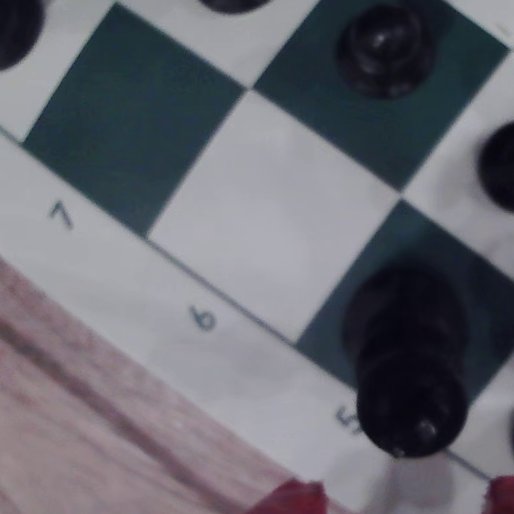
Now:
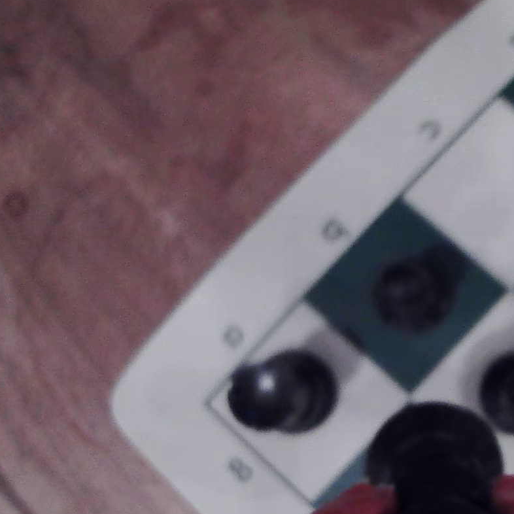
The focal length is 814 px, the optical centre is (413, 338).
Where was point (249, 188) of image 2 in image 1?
out of view
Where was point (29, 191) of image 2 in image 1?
out of view
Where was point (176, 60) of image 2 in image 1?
out of view
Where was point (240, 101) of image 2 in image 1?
out of view
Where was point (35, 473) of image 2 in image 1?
out of view
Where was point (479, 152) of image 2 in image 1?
out of view
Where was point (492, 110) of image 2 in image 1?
out of view
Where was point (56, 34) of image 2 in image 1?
out of view
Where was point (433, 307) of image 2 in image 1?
out of view
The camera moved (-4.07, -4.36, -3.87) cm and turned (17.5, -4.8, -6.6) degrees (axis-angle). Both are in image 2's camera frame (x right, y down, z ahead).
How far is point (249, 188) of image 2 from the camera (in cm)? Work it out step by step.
Match in image 1: out of view, so can't triangulate
Depth by eye ≈ 20.6 cm
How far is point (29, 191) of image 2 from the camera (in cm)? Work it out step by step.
Match in image 1: out of view, so can't triangulate
Depth by eye ≈ 21.2 cm
